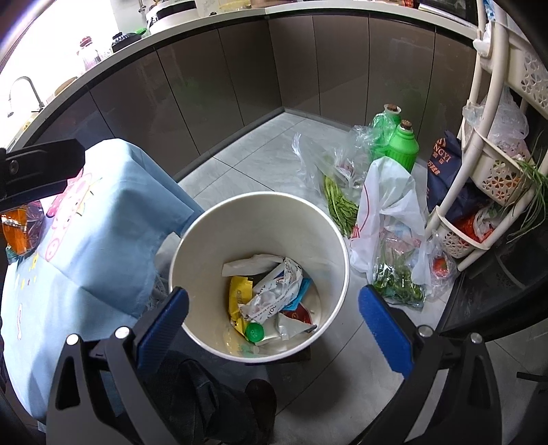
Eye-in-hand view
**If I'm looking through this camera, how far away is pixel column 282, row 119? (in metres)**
1.286 m

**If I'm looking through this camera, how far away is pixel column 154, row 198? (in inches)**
8.7 in

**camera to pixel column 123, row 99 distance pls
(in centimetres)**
59.3 cm

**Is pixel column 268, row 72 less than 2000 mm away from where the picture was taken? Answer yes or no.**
yes

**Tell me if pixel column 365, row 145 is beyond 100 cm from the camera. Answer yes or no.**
no

